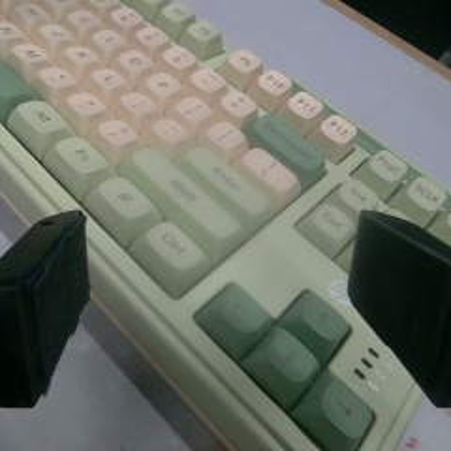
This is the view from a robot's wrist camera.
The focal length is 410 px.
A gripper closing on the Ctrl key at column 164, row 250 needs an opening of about 0.9 in.
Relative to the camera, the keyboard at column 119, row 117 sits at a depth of 6.6 in.
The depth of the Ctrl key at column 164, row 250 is 5.1 in.
